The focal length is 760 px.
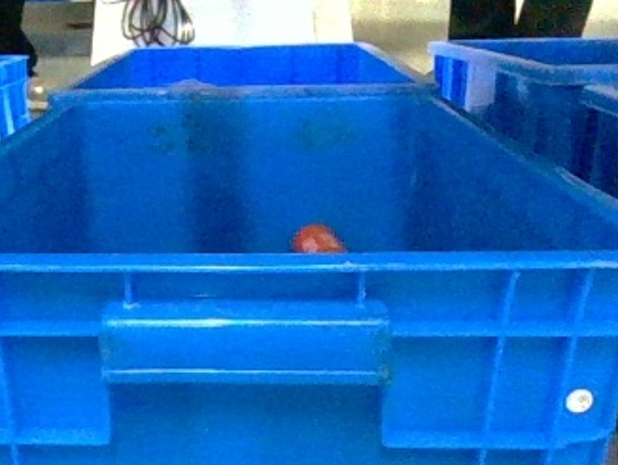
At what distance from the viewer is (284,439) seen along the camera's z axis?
0.944 ft

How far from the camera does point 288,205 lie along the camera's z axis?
687mm

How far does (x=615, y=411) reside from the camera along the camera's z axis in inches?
12.13

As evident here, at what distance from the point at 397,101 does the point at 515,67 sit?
163 millimetres

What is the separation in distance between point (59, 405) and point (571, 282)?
192mm

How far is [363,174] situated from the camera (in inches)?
27.97

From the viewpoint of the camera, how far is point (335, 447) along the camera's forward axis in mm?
292

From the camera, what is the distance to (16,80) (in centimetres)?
102.4

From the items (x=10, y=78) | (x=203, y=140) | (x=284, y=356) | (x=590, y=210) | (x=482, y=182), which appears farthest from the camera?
(x=10, y=78)

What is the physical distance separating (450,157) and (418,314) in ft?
1.133

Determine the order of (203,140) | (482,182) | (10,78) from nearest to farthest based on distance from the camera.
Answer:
(482,182) < (203,140) < (10,78)

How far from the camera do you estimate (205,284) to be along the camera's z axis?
26.2 centimetres

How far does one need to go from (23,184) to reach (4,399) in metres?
0.250

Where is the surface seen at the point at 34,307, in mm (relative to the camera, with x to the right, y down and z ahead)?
(-100, 27, 267)

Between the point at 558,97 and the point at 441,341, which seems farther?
the point at 558,97

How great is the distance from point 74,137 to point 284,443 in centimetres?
42.3

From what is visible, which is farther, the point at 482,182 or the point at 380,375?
the point at 482,182

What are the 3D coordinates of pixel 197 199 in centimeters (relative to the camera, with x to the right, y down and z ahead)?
(-10.0, -2.9, 67.4)

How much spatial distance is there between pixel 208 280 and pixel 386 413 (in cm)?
8.5

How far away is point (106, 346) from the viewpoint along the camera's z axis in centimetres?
25.8

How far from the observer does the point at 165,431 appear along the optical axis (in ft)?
0.928

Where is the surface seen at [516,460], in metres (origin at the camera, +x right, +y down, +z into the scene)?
(0.082, 0.091, 0.304)

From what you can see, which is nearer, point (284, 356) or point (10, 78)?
point (284, 356)
